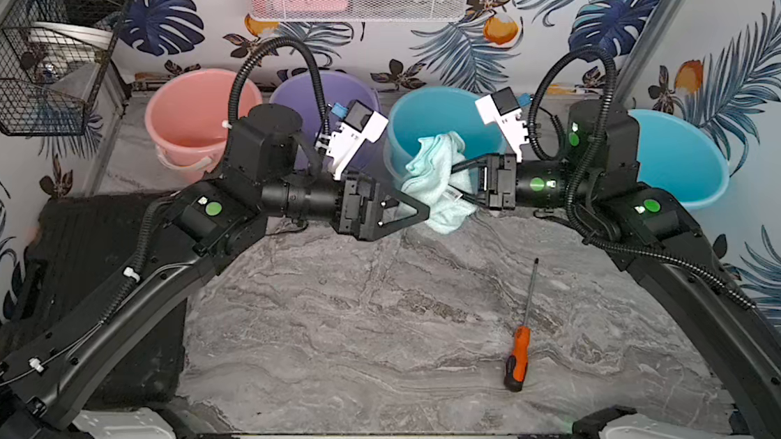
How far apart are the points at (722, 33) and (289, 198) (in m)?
0.814
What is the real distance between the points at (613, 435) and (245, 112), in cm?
58.4
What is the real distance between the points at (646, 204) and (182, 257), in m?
0.457
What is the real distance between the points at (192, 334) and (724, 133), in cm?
99.0
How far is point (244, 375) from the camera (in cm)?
84.6
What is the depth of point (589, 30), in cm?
113.0
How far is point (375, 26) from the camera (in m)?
1.123
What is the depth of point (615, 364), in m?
0.856
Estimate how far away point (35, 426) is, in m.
0.383
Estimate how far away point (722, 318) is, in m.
0.452
